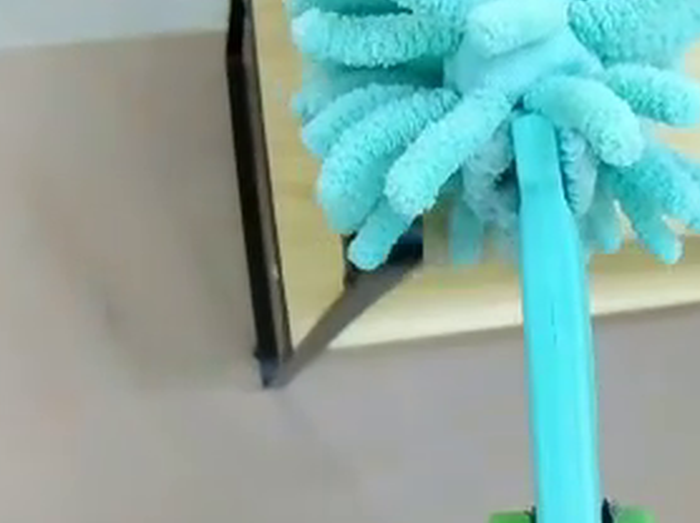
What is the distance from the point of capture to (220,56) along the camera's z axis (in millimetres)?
557

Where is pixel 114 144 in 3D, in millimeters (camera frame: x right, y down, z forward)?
(-142, -71, 535)

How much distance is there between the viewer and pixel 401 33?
0.139 meters

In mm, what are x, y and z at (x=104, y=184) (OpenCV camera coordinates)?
(-146, -46, 529)

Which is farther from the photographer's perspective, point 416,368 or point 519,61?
point 416,368

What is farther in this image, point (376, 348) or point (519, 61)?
point (376, 348)

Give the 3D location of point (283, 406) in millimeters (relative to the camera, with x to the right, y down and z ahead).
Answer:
(-39, 83, 521)

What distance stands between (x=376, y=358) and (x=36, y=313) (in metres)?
0.201

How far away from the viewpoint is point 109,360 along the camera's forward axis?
509 millimetres

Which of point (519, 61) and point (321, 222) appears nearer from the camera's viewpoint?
point (519, 61)

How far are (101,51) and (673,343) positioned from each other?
41.0 cm

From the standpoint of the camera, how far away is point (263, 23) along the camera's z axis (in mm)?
391

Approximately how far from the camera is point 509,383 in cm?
54.6

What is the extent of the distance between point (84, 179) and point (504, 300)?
27.4 centimetres

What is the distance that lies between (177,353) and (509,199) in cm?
39.8

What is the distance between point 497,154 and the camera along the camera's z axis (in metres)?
0.140

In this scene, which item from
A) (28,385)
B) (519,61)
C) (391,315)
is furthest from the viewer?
(28,385)

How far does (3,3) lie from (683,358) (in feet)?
4.070

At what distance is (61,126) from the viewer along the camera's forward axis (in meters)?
0.531

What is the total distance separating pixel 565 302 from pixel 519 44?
3.9 cm

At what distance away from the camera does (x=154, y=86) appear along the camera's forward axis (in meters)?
0.545

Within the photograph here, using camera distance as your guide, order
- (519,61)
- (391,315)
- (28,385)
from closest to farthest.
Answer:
1. (519,61)
2. (391,315)
3. (28,385)

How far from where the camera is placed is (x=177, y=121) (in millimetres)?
544
